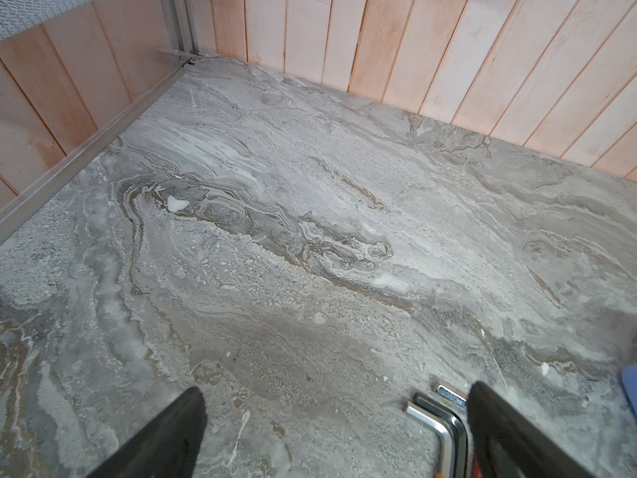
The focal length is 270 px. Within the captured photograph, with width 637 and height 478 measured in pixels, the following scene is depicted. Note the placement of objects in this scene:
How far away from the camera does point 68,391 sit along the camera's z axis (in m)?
0.188

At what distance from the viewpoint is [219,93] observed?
0.408 metres

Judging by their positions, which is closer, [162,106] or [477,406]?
[477,406]

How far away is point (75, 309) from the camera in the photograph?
0.218m

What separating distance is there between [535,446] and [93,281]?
0.292 meters

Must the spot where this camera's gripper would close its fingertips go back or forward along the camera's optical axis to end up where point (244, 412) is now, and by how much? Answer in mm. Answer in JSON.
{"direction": "forward", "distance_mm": 99}

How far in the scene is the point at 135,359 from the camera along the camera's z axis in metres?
0.203

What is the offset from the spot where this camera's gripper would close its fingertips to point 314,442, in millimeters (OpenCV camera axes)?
(-8, 81, 93)

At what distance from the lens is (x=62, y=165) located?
0.360 meters

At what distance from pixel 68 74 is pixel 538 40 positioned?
2.083 feet

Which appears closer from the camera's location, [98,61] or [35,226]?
[35,226]

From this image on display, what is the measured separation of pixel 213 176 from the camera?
31.4cm

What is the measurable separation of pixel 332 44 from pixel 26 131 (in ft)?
1.366

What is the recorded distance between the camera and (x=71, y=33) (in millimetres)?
336

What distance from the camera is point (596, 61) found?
15.26 inches

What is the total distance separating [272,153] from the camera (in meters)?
0.351

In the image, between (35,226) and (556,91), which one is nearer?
(35,226)

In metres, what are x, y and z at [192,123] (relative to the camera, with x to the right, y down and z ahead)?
(-0.161, -0.138, 0.362)

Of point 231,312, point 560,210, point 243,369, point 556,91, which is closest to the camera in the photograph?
point 243,369

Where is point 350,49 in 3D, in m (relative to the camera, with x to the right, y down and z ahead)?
(0.056, -0.296, 0.455)

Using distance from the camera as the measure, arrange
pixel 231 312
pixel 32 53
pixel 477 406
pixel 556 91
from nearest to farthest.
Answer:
pixel 477 406, pixel 231 312, pixel 32 53, pixel 556 91

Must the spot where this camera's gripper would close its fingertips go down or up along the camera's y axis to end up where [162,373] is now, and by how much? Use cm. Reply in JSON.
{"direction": "down", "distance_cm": 3.8}

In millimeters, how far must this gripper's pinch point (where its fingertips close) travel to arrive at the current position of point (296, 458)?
124

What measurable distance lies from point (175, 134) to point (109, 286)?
19.4 centimetres

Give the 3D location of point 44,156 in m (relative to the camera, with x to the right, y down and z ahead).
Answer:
(-0.319, -0.090, 0.339)

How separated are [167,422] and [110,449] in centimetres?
14.9
